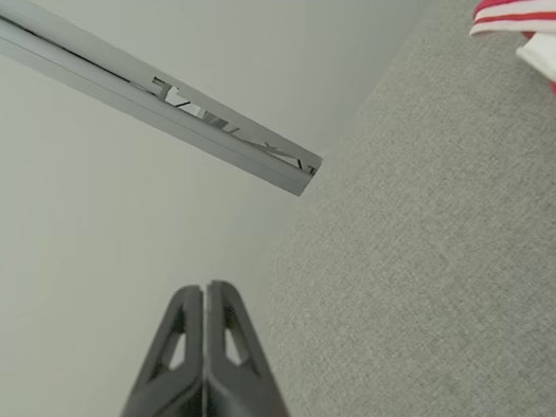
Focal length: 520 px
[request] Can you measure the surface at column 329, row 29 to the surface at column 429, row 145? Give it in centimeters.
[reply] 40.8 cm
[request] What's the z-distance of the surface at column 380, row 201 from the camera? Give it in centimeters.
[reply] 32.5 cm
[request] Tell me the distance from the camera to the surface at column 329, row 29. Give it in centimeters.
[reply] 66.9 cm
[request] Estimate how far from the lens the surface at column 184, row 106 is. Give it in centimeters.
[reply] 68.2 cm
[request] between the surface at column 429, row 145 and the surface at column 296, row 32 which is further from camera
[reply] the surface at column 296, row 32
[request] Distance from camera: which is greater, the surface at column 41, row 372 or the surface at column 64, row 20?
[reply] the surface at column 41, row 372
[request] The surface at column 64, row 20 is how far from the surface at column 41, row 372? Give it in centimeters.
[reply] 56.5 cm
